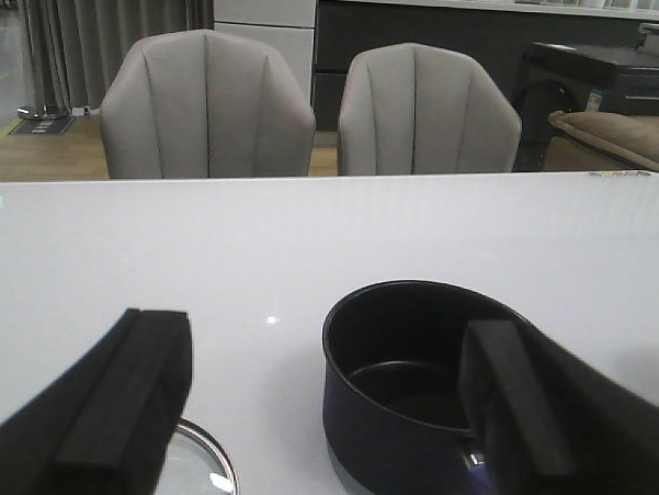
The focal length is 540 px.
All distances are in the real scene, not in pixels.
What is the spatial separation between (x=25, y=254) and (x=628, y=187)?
38.36 inches

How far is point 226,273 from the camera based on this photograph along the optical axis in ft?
2.04

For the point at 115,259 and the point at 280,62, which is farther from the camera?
the point at 280,62

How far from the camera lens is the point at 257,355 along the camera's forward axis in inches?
19.62

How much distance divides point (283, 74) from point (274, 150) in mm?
184

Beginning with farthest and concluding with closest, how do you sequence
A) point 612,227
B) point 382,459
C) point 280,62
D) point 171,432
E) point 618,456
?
point 280,62, point 612,227, point 382,459, point 171,432, point 618,456

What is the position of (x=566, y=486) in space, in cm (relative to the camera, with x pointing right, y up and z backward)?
(3.3, -3.3, -7.7)

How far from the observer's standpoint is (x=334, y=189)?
876mm

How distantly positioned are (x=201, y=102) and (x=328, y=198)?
609 mm

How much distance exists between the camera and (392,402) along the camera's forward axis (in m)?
0.46

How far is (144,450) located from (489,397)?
0.06m

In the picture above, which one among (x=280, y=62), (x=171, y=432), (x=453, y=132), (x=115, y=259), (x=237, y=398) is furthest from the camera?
(x=453, y=132)

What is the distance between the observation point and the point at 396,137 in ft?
4.55

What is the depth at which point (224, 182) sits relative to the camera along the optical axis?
0.86 m

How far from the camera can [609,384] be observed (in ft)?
0.27

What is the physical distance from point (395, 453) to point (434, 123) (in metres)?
1.17

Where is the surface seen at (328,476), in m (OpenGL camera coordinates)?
(-0.001, -0.162, -0.392)

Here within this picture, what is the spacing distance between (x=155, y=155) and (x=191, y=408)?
930mm

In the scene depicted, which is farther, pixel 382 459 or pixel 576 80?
pixel 576 80

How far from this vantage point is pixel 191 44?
1262mm

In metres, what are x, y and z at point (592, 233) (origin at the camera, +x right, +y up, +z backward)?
(0.389, 0.021, -0.800)

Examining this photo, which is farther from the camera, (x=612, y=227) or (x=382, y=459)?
(x=612, y=227)

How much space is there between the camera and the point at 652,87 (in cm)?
188.1
